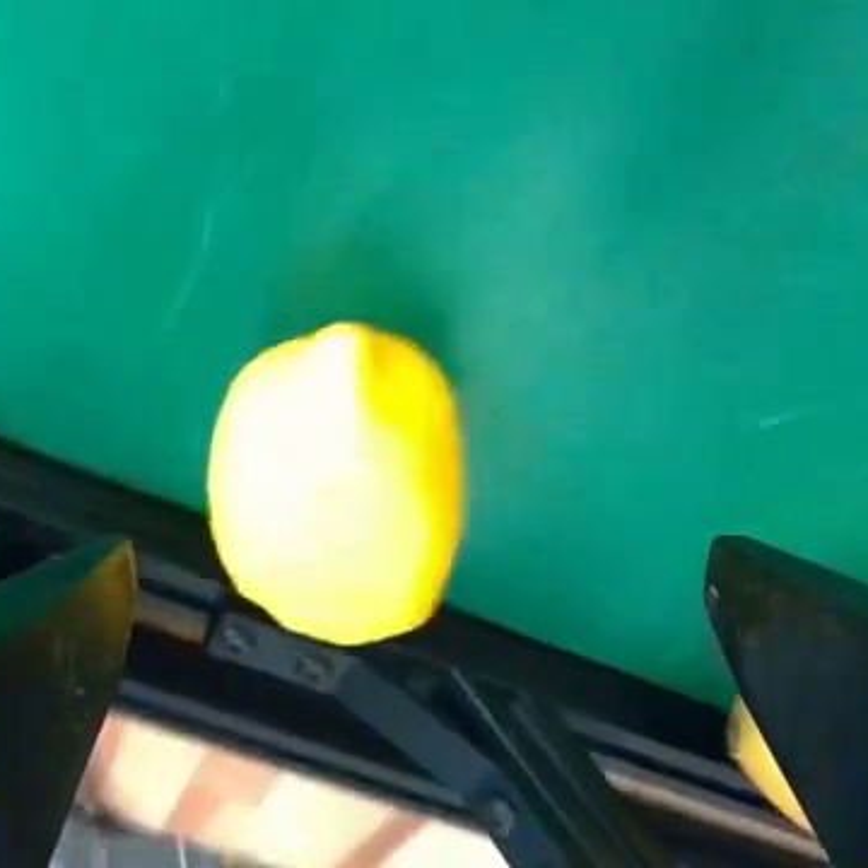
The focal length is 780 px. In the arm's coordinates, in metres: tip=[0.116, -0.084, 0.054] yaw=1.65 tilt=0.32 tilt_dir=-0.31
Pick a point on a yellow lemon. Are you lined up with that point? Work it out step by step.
Yellow lemon: pixel (333, 483)
Where the gripper would land: (441, 452)
Offset right in the picture ≈ -0.017 m
Offset up in the picture ≈ -0.002 m
Picture right, in the arm's axes = (cos(yaw), sin(yaw)) = (cos(1.65), sin(1.65)) = (-0.079, 0.997)
Picture up, in the arm's axes = (-sin(yaw), cos(yaw)) = (-0.997, -0.079)
Move = offset right · picture right + offset up · picture up = -0.017 · (-0.079, 0.997) + (-0.002) · (-0.997, -0.079) = (0.003, -0.017) m
New position = tip + move = (0.116, -0.084) + (0.003, -0.017) = (0.119, -0.101) m
Distance to move = √(0.003² + (-0.017)²) = 0.017 m
Lined up (within 0.02 m)? 0.017 < 0.02, so yes
